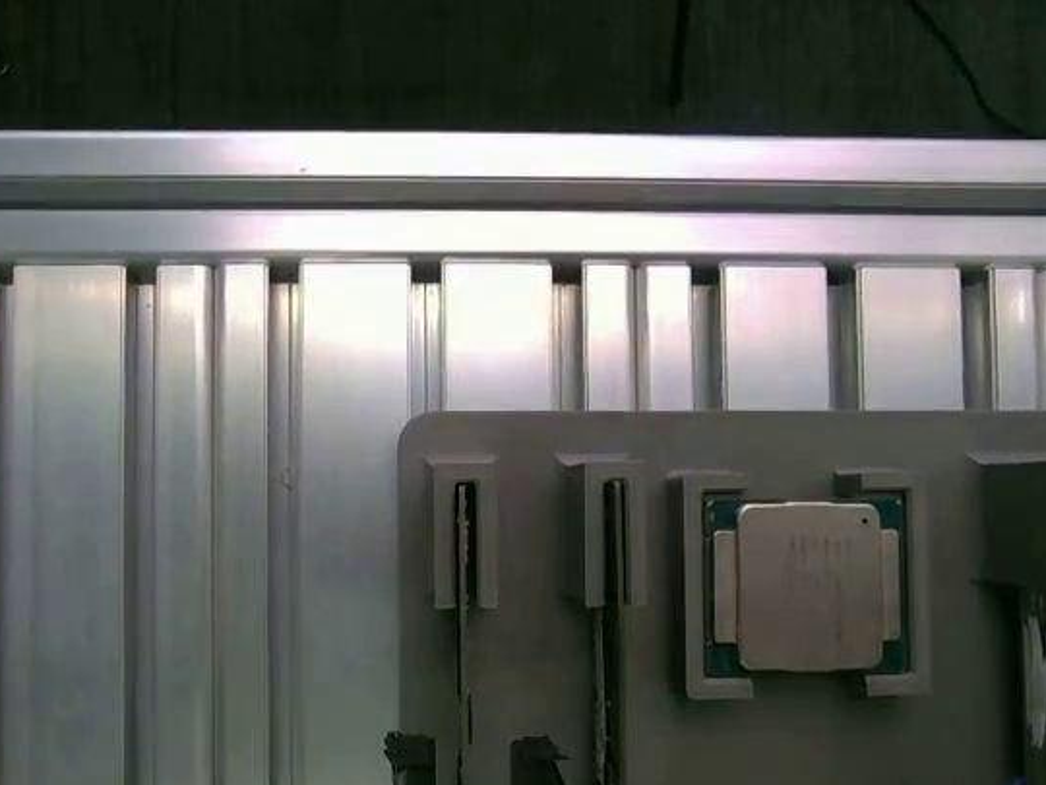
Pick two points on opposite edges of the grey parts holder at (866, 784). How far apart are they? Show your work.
Physical size ≈ 16.8 cm
Edge pixels: (403, 669), (1014, 669)
Size in pixels = 1014 - 403 = 611 px
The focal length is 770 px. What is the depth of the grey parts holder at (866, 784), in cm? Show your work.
Distance from the camera = focal length · physical size / size in pixels = 770 · 16.8 / 611 = 21.2 cm
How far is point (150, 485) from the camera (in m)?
0.21
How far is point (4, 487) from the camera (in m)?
0.21
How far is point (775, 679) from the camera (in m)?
0.20
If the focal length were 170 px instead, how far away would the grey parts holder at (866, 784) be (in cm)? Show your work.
Distance from the camera = focal length · physical size / size in pixels = 170 · 16.8 / 611 = 4.7 cm
